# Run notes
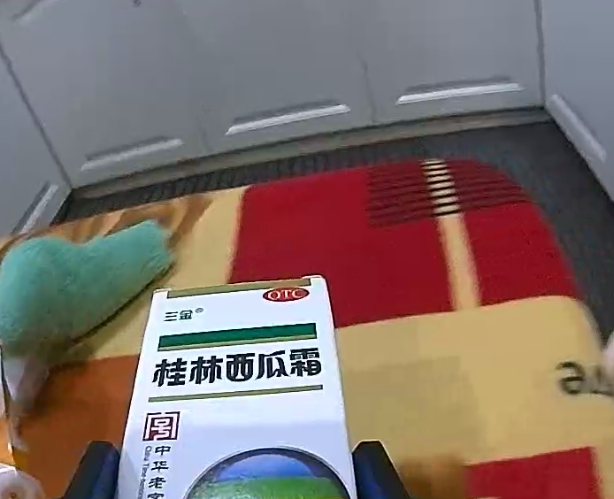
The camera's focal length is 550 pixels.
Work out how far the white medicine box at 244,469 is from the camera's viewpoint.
4.0 inches.
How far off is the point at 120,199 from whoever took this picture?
59.6 inches.
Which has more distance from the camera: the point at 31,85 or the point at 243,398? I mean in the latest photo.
The point at 31,85.
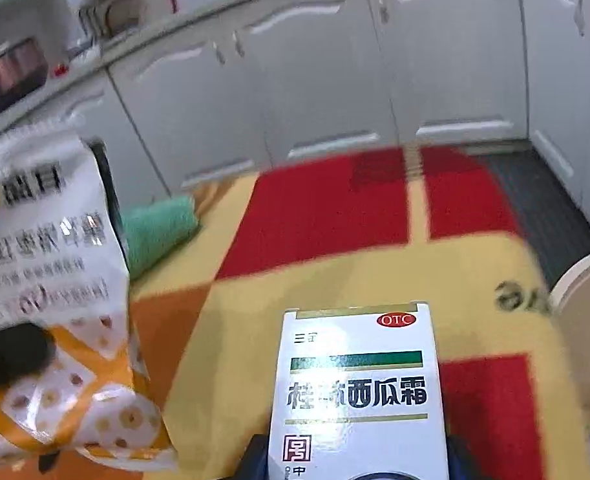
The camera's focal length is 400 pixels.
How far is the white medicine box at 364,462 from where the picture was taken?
3.5 inches.
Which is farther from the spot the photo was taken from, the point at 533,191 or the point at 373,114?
The point at 373,114.
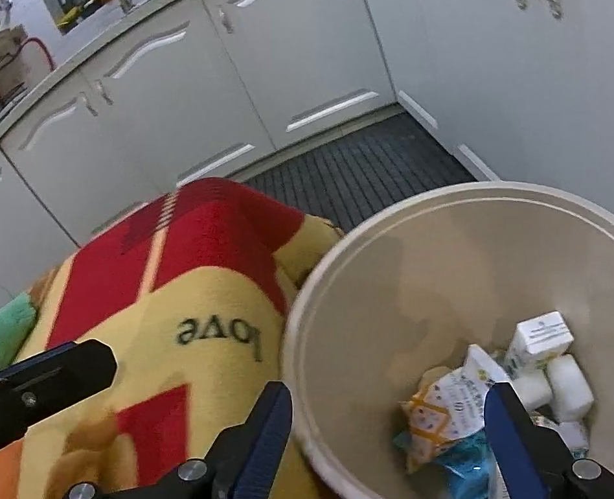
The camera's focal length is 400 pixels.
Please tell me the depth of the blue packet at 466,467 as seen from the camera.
13.0 inches.
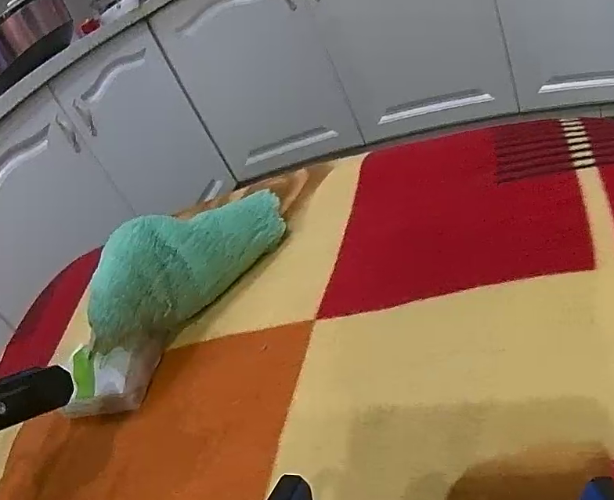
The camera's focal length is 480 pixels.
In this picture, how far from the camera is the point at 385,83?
51.1 inches.
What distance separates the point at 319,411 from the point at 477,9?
47.3 inches.
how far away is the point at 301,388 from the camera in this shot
7.7 inches.
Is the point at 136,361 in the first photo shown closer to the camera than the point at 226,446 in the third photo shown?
No.
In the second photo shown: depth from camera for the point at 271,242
10.7 inches.
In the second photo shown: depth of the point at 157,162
59.9 inches.
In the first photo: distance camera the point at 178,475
4.0 inches.
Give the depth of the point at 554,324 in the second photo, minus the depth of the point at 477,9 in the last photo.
-36.4 inches.
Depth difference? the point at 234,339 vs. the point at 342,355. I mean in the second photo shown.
3.7 inches.
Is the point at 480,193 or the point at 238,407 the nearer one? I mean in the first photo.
The point at 238,407.
